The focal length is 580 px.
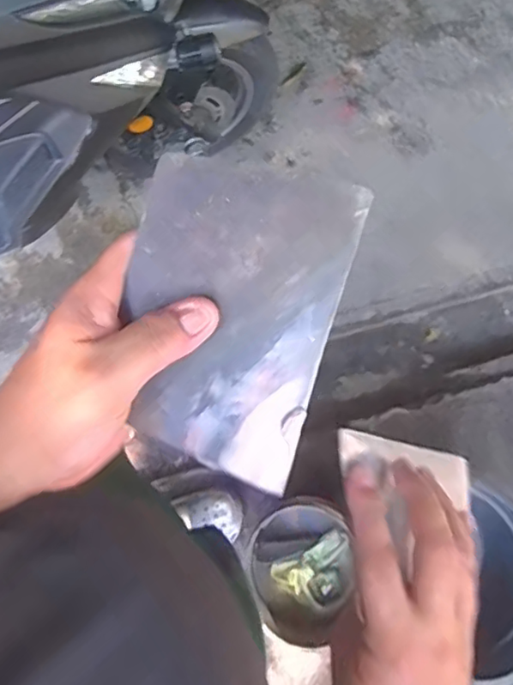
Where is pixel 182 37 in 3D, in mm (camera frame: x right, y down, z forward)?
(-131, -539, 928)

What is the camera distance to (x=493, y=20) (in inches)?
63.60

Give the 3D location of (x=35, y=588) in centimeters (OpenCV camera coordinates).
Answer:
(-12.0, 12.5, 34.6)

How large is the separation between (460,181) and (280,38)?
0.704 metres

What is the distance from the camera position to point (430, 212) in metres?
1.512

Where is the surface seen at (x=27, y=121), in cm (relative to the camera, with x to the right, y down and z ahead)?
(-43.1, -41.0, 99.5)

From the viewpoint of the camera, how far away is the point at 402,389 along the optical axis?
5.033ft

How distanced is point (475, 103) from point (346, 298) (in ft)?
2.222

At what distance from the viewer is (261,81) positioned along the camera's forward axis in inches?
51.80

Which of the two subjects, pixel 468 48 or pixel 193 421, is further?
pixel 468 48

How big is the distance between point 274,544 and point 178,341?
1.067 m

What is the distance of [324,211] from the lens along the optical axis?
0.260m

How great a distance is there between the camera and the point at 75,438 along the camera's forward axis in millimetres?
253

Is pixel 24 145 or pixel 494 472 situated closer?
pixel 24 145

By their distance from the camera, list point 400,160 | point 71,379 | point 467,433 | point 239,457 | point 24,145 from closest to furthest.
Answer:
point 71,379, point 239,457, point 24,145, point 467,433, point 400,160

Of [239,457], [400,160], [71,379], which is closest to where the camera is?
[71,379]

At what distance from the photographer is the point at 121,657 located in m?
0.344

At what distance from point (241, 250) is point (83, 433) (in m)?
0.103

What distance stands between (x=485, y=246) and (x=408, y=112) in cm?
44.2

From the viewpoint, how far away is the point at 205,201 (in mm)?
261

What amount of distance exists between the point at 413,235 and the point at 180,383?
1.337 metres

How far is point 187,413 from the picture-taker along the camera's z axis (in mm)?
286

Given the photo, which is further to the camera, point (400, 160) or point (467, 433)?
point (400, 160)
